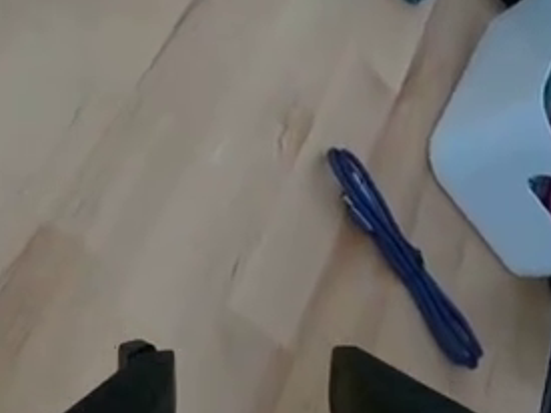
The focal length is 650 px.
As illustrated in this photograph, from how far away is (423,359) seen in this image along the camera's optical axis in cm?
38.4

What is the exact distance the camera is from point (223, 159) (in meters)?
0.329

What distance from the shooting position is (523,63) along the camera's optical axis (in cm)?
42.9

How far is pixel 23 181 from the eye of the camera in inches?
10.22

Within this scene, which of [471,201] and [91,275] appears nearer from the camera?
[91,275]

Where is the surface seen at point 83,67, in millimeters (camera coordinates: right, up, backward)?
(-87, 63, -292)

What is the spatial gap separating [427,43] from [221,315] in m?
0.263

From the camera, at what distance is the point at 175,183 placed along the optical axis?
30.7 cm

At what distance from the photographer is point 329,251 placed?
14.14 inches

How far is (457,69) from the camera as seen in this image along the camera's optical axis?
485 mm

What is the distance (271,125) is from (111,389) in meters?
0.283

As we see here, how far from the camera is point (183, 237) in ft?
0.990

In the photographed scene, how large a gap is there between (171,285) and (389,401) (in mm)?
217

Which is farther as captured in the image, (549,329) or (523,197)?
(549,329)

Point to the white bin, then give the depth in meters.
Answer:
(507, 111), 0.400 meters

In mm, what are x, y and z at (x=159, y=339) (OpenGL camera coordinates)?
(-52, -59, -280)

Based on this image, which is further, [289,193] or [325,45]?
[325,45]

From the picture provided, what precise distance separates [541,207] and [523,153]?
37 mm
